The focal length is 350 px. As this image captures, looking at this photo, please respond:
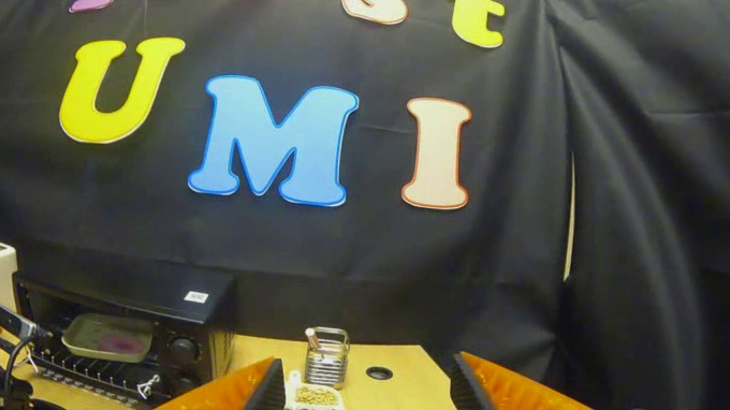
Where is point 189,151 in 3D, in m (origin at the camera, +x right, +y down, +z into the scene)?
(-0.378, -0.134, 0.672)

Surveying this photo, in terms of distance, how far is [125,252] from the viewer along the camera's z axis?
0.64 m

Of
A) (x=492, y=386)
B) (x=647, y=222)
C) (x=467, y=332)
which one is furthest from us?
(x=467, y=332)

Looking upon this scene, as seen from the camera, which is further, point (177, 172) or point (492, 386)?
point (177, 172)

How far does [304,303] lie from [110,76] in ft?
2.58

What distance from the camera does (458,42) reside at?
32.45 inches

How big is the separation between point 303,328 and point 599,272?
28.99 inches

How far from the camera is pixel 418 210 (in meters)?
0.77

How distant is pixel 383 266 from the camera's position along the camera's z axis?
753 mm

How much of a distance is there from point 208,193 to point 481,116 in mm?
682

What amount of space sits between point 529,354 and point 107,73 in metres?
1.39

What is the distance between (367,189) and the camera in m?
0.75

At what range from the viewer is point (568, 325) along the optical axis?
2.508 ft

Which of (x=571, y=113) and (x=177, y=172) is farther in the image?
(x=571, y=113)

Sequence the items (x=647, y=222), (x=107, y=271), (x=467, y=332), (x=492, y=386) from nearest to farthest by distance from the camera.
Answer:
(x=492, y=386) < (x=107, y=271) < (x=647, y=222) < (x=467, y=332)

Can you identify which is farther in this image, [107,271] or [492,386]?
[107,271]

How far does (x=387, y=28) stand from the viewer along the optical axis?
2.537 feet

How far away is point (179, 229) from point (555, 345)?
1.02 m

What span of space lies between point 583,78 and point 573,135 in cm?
20.5

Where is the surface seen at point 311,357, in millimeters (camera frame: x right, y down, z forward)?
(-93, 303, 545)

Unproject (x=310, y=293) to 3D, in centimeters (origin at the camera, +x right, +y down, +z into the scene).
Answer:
(-11.7, 21.6, 71.6)

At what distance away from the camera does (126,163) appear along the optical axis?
0.64 m

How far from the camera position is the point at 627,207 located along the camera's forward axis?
0.67 metres
